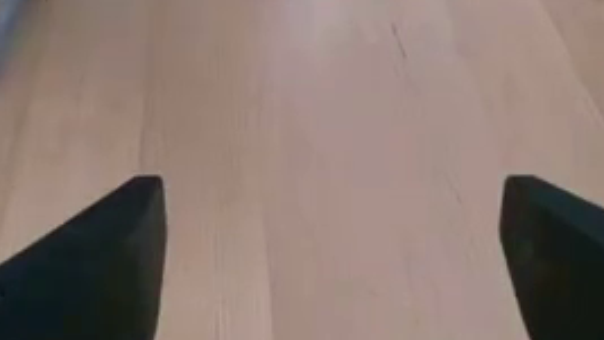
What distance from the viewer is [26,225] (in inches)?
10.20

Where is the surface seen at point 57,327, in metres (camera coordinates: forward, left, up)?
(0.065, 0.021, -0.013)

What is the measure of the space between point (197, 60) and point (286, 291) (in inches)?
4.63

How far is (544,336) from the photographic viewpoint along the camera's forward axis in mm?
98

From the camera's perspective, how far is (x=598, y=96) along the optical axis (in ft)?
0.997

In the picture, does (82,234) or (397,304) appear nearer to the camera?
(82,234)

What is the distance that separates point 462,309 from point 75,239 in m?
0.181

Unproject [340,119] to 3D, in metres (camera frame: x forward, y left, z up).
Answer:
(0.294, -0.015, 0.021)

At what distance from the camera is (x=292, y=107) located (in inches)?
11.69

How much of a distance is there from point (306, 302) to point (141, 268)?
15.8cm

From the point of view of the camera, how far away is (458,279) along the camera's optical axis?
0.249 m

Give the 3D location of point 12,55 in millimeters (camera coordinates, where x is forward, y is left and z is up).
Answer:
(314, 128, 50)

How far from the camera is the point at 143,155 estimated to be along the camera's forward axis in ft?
0.919

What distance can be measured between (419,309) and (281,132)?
8.8 cm

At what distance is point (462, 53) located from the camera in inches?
12.57

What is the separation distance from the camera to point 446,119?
0.966ft

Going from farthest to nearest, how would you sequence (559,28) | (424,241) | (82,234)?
(559,28), (424,241), (82,234)

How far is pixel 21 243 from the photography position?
25.4cm

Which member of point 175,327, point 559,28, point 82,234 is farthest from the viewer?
point 559,28

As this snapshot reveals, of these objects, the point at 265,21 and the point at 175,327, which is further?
the point at 265,21

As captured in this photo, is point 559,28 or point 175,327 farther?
point 559,28

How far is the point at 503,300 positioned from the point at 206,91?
140 millimetres

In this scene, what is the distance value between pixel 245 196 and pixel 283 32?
93mm
